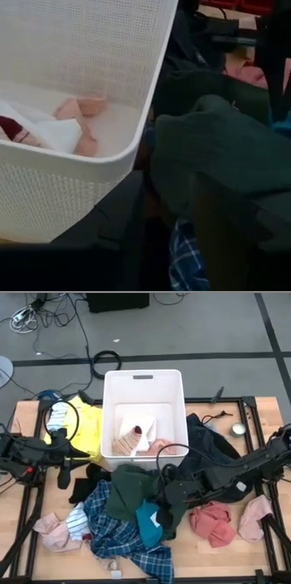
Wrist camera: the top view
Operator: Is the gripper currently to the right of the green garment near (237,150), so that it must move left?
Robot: no
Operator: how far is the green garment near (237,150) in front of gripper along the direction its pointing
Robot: Roughly 11.0 centimetres.
